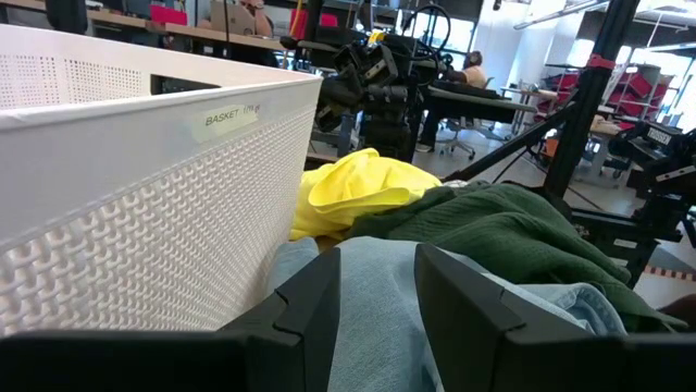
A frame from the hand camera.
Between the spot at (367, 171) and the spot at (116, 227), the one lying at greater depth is the spot at (367, 171).
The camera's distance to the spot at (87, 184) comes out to 8.1 cm.
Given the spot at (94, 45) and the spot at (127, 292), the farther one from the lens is the spot at (94, 45).
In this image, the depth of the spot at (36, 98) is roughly 35.8 cm.
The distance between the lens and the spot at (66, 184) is 7.5 cm.
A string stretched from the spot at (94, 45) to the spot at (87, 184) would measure 38.8 cm.
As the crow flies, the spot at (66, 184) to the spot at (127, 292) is 4.8 cm.
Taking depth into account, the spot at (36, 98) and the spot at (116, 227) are 38.5 cm apart.
